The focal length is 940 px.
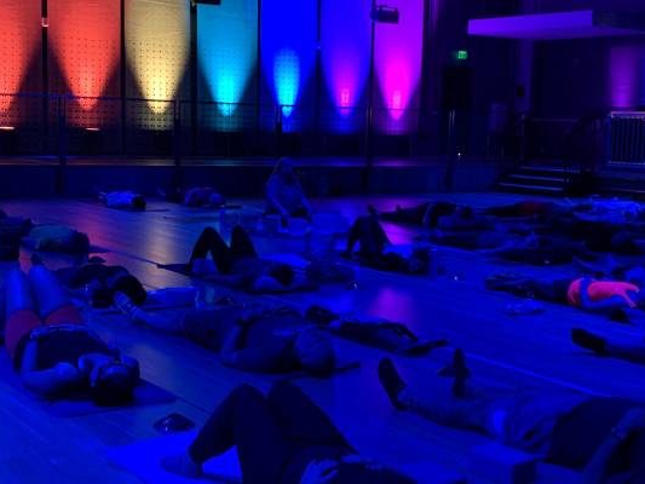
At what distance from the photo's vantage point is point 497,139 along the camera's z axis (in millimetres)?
19372

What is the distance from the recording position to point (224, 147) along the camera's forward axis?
17992mm

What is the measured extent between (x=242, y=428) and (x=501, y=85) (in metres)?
19.3

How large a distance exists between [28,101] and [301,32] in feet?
18.7

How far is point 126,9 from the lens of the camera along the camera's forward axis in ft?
55.4

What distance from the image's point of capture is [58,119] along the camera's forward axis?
50.5ft

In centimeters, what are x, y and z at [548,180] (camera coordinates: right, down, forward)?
(416, -112, 1711)

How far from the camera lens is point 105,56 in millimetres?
16685

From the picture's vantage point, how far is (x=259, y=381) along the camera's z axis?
4819mm

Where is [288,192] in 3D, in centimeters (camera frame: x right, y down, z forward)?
(-39, -57, 1088)

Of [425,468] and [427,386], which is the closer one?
[425,468]

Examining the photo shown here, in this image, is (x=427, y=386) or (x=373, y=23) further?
(x=373, y=23)

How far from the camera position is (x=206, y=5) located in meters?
17.6

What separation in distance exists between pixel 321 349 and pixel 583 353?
175 cm

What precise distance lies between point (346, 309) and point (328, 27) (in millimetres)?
13374

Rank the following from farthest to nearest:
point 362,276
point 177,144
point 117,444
point 177,144
point 362,276
point 117,444

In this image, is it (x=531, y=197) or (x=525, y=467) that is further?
(x=531, y=197)

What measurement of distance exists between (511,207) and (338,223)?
3120 mm

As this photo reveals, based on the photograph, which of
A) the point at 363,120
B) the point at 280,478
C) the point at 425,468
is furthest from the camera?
the point at 363,120

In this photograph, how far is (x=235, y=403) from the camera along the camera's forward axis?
3.05 m

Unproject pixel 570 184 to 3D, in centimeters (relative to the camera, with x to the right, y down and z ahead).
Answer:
(444, -103, 1664)

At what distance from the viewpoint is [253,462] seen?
2.85m

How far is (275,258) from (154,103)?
964 cm
